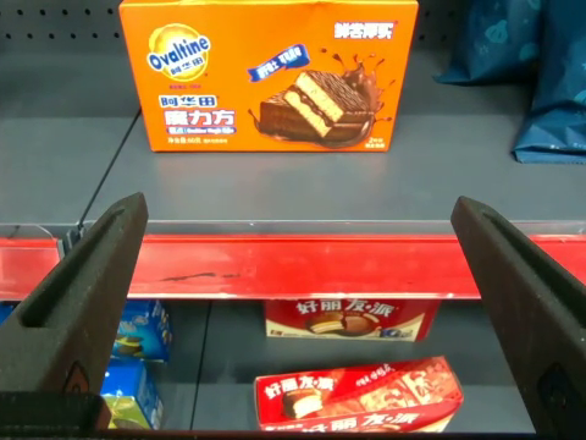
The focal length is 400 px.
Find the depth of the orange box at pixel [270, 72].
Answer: Approximately 0.271m.
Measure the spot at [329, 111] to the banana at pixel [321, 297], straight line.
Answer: No banana in view.
